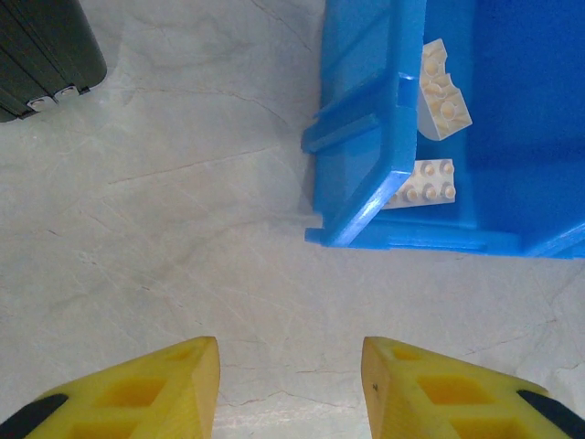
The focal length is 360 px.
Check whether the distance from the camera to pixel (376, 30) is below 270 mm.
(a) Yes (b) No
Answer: a
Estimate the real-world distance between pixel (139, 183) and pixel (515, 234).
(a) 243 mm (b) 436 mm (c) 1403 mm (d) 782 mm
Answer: a
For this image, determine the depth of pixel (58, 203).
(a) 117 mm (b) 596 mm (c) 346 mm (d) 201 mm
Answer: d
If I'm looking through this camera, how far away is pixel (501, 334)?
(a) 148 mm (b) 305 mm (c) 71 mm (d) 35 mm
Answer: b
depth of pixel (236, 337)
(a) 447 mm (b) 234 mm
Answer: b
